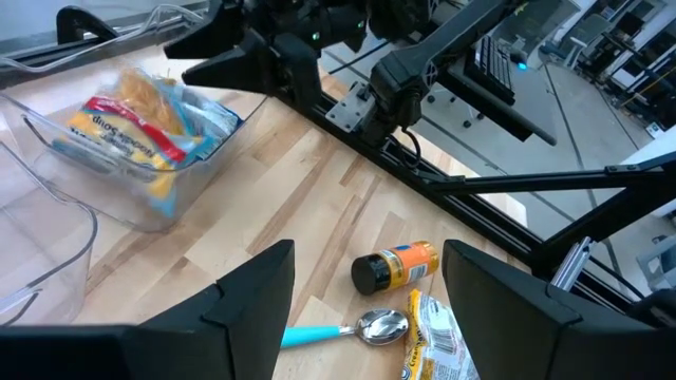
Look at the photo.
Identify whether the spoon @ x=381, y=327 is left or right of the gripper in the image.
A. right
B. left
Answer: A
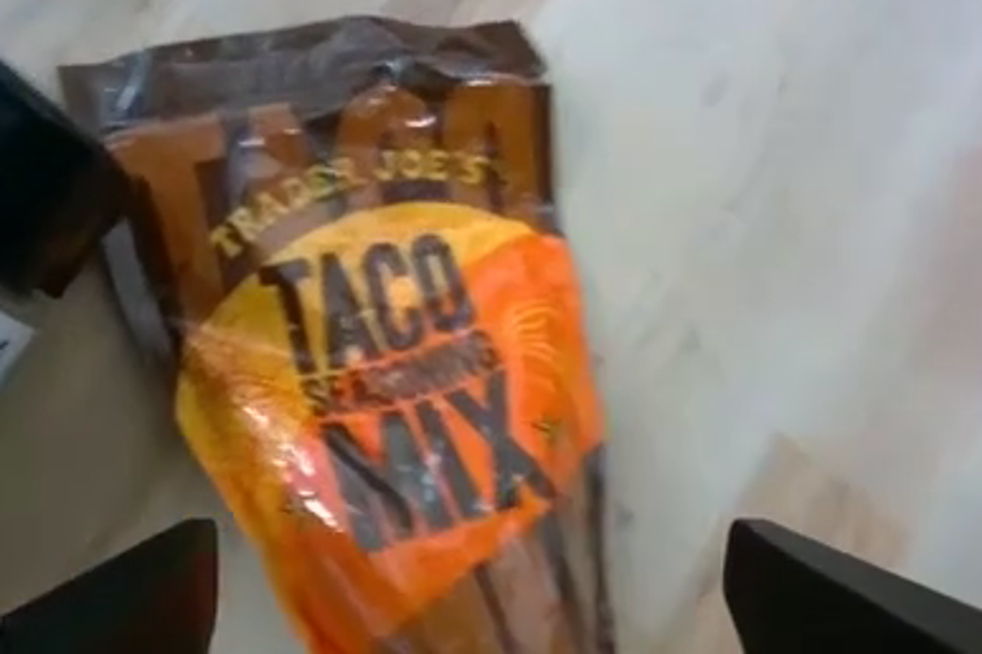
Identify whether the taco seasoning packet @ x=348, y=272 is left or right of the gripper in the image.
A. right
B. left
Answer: B
